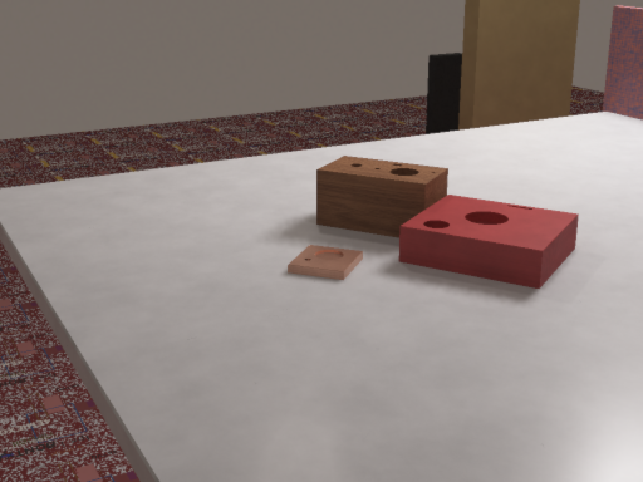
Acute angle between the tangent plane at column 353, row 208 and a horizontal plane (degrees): 90 degrees
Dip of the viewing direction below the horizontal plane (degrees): 20 degrees
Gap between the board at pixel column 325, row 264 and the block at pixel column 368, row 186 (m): 0.090m
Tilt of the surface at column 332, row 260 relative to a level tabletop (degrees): 5 degrees
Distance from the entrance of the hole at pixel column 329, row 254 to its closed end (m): 0.003m
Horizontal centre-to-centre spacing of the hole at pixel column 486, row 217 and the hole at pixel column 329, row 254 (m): 0.192m
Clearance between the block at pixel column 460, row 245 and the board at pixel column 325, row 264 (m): 0.043m
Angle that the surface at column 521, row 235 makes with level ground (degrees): 0 degrees
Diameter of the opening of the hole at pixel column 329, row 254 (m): 0.034m
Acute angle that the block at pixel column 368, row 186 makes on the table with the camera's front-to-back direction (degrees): 63 degrees
